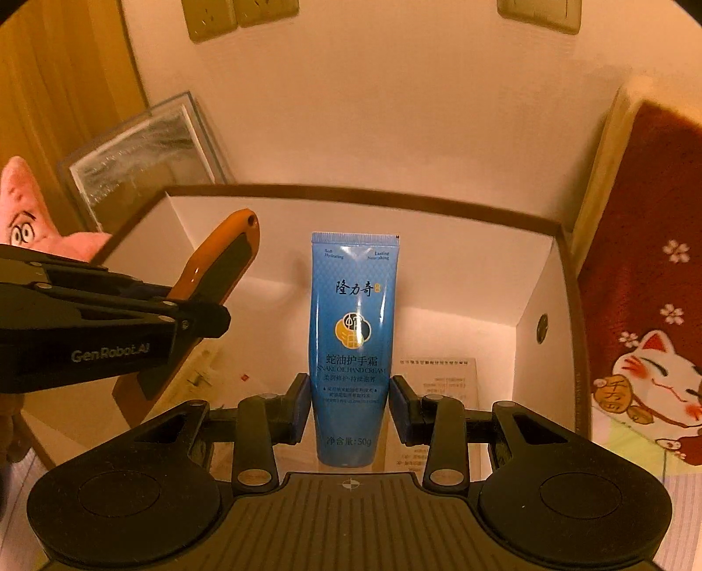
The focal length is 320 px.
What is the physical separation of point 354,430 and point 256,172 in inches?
17.05

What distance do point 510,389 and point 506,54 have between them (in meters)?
0.32

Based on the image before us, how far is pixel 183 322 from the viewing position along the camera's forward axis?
0.13 metres

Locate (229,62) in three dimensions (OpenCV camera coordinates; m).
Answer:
(-0.157, -0.316, 0.322)

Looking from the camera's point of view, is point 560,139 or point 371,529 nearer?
point 371,529

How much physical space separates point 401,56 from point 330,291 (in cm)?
29.3

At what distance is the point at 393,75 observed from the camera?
0.29 m

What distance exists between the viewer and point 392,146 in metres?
0.36

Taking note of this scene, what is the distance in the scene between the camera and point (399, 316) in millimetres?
286

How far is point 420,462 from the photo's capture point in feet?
0.57

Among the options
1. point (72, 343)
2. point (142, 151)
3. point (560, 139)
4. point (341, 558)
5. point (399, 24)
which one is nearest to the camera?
point (341, 558)

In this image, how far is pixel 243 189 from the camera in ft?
0.80

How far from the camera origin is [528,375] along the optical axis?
0.670 ft

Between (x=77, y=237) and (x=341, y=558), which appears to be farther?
(x=77, y=237)

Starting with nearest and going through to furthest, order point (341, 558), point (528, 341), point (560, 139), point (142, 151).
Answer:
1. point (341, 558)
2. point (528, 341)
3. point (560, 139)
4. point (142, 151)

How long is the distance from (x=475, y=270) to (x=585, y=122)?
229mm

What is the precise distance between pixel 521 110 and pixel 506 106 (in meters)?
0.02

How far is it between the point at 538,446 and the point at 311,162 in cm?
43.0

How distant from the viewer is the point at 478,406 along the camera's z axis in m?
0.19

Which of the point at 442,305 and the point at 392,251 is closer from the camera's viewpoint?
the point at 392,251

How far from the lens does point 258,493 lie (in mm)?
53

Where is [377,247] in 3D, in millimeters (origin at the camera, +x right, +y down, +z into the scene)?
(12, -25, 142)

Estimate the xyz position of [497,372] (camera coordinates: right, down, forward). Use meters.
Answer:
(0.119, 0.055, 0.242)
